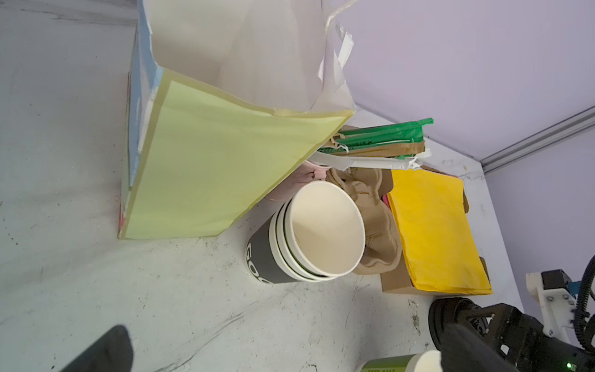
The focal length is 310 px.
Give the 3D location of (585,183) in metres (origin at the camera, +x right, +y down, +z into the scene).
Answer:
(0.635, -0.008, 0.702)

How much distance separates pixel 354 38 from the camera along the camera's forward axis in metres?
0.537

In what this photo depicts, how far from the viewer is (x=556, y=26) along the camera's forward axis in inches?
20.30

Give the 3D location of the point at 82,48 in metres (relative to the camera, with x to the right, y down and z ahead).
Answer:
(-0.276, -0.166, 0.383)

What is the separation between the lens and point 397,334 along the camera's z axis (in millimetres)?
488

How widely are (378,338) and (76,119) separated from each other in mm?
479

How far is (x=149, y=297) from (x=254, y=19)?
0.989ft

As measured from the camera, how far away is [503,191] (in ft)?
2.767

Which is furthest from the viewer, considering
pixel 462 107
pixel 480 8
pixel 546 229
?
pixel 546 229

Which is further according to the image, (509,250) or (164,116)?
(509,250)

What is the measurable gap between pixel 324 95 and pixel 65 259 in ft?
0.957

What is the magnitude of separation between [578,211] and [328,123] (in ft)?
2.637

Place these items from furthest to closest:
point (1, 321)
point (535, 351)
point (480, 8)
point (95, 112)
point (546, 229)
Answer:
point (546, 229) → point (480, 8) → point (535, 351) → point (95, 112) → point (1, 321)

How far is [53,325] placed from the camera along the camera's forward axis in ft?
0.930

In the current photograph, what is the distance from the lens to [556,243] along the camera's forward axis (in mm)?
730

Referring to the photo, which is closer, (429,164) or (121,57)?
(121,57)

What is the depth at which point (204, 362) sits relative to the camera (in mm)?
338

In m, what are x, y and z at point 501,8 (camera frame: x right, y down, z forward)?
(0.323, -0.264, 0.486)

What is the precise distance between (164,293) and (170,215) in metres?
0.104

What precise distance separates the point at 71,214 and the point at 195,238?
0.128 meters

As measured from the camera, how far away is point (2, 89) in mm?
322

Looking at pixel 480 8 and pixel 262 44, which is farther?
pixel 480 8

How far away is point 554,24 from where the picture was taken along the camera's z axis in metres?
0.513
